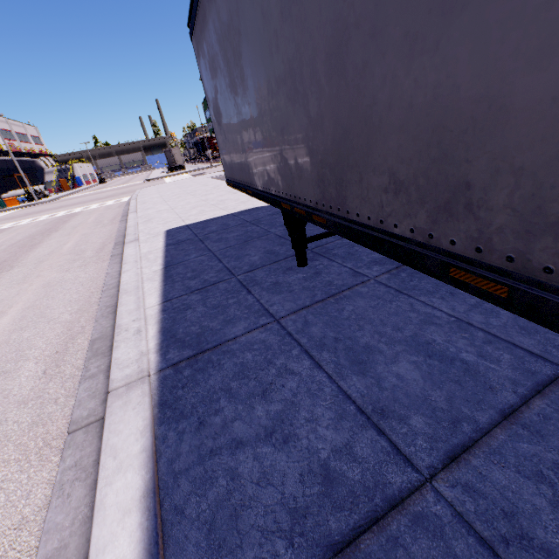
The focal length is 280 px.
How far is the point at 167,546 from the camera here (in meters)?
1.33

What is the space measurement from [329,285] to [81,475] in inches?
107

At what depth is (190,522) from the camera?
1399 millimetres

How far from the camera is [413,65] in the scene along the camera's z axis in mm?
1152

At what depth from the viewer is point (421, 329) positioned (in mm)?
2344

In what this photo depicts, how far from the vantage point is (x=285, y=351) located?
2.40 metres

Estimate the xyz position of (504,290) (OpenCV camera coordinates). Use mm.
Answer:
(846, 41, 1051)

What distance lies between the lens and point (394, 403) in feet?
5.85

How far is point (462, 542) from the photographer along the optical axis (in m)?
1.17

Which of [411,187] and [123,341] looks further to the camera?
[123,341]

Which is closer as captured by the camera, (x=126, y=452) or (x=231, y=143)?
(x=126, y=452)

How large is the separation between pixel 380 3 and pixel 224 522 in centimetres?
250

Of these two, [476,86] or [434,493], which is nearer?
[476,86]

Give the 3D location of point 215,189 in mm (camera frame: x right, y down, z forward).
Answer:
(-3104, -4329, 13516)

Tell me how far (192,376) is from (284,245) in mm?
2919

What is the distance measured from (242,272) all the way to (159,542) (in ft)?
10.1

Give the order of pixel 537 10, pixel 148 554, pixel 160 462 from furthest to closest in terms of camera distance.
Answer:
pixel 160 462
pixel 148 554
pixel 537 10

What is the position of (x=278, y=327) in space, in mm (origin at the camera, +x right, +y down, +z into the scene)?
(-13, 465, 2732)

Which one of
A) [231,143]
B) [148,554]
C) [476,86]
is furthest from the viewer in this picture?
[231,143]

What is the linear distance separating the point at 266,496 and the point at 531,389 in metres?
1.69

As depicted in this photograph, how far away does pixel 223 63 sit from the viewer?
374 cm

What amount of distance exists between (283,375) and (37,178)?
8188 cm

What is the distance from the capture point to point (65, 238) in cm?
1061
